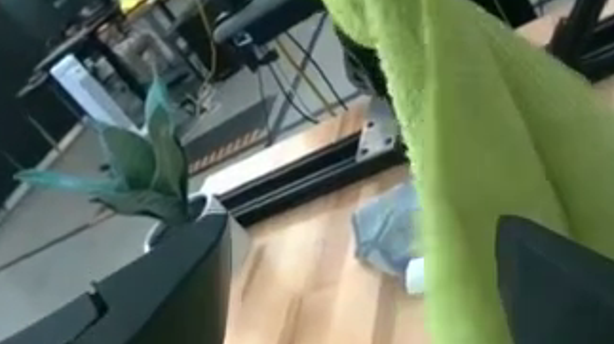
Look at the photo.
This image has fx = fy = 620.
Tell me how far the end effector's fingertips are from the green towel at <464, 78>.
4.8 cm
